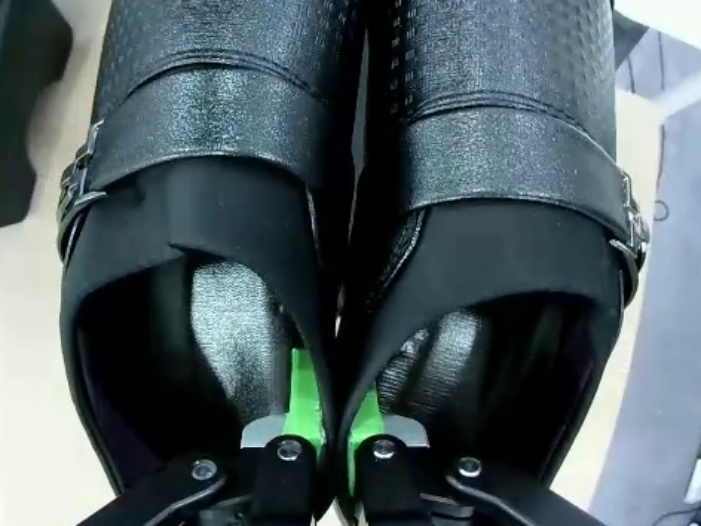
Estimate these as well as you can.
**Question:** Which is the far one, the surface at (14, 86) or the surface at (424, 125)?
[A] the surface at (14, 86)
[B] the surface at (424, 125)
**Answer:** A

**Question:** What's the depth of the surface at (481, 82) in this frame?
[A] 0.723 m
[B] 0.219 m
[C] 0.121 m
[D] 0.398 m
**Answer:** C

**Question:** What's the camera's distance to the surface at (673, 517)?
[A] 0.715 m
[B] 1.138 m
**Answer:** B

**Question:** Which has the larger distance to the camera, the surface at (468, 275) or the surface at (14, 341)?
[A] the surface at (468, 275)
[B] the surface at (14, 341)
**Answer:** B

**Question:** Work out how far the surface at (225, 196) is from the camera's viewpoint.
[A] 0.108 m
[B] 0.074 m
**Answer:** A

